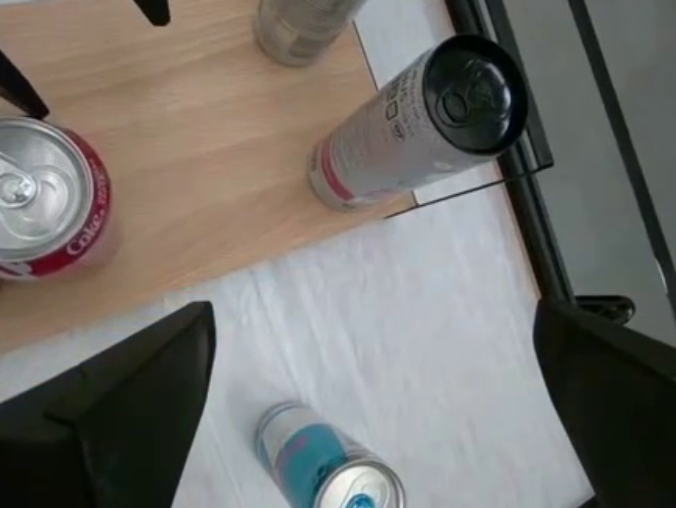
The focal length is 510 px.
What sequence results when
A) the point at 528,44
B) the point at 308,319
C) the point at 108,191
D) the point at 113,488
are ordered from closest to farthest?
the point at 113,488
the point at 108,191
the point at 308,319
the point at 528,44

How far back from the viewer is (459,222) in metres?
0.45

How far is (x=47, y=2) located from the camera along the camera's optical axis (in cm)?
29.9

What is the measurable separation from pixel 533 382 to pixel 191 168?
350 mm

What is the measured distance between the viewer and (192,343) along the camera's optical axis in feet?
0.30

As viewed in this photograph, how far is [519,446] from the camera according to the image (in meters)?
0.45

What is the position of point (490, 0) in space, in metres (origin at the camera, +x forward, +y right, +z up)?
(0.467, 0.142, 0.235)

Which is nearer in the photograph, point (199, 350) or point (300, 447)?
point (199, 350)

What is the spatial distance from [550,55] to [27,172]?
1.75 m

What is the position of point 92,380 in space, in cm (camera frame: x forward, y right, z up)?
(6.9, -3.4, -1.7)

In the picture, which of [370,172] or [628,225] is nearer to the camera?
[370,172]

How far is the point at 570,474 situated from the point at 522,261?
7.85 inches

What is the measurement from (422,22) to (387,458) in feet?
1.23

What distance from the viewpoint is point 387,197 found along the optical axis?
0.30m

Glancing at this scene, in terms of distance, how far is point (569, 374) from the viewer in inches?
3.79

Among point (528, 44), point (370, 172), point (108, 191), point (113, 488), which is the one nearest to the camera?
point (113, 488)

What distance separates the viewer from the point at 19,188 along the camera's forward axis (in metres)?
0.18

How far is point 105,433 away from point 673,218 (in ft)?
6.85

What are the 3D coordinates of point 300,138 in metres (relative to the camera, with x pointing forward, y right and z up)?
(0.354, -0.026, 0.081)

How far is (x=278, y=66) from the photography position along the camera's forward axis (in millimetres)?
351

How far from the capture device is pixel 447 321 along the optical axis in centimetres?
43.7

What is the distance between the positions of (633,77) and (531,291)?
5.448 ft

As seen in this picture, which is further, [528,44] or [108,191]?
[528,44]
